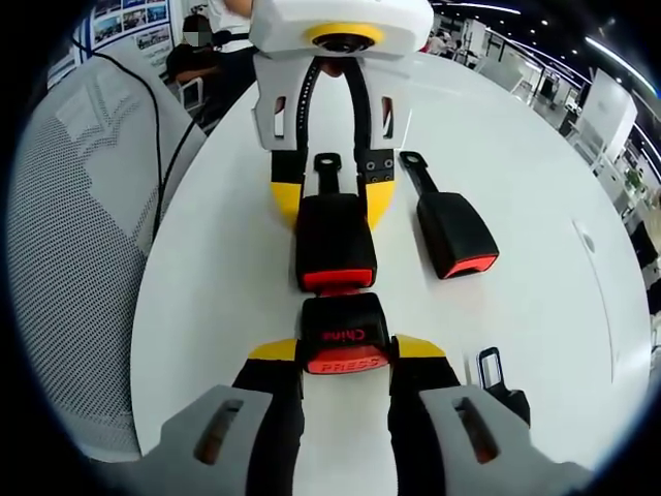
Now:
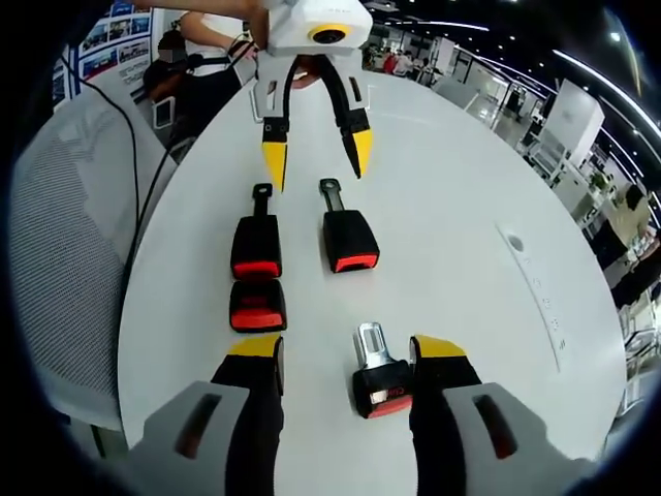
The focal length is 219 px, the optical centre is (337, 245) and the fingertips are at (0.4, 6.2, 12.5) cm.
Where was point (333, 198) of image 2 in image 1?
[421, 176]
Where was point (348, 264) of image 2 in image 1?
[465, 267]
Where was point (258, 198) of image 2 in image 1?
[323, 172]
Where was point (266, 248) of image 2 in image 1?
[353, 246]
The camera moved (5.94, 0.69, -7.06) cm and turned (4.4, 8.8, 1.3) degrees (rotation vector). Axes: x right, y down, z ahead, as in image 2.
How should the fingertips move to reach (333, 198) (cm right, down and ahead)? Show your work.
In image 1: (421, 176)
Lens distortion: too large to triangulate
Depth by eye ≈ 28.9 cm
Right of the camera = (x - centre x) * depth / focal length = (333 - 337) * 28.9 / 219 = -0.5 cm
Down from the camera = (y - centre y) * depth / focal length = (198 - 245) * 28.9 / 219 = -6.2 cm
From the fingertips = (right, down, depth) - fingertips = (-0.5, -6.2, 28.9) - (0.4, 6.2, 12.5) = (-0.9, -12.4, 16.4) cm
Is that point where the fingertips would close? no
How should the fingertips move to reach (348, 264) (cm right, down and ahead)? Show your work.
In image 1: (465, 267)
Lens distortion: too large to triangulate
Depth by eye ≈ 22.3 cm
Right of the camera = (x - centre x) * depth / focal length = (348 - 337) * 22.3 / 219 = 1.1 cm
Down from the camera = (y - centre y) * depth / focal length = (264 - 245) * 22.3 / 219 = 1.9 cm
From the fingertips = (right, down, depth) - fingertips = (1.1, 1.9, 22.3) - (0.4, 6.2, 12.5) = (0.7, -4.3, 9.8) cm
Is that point where the fingertips would close? no
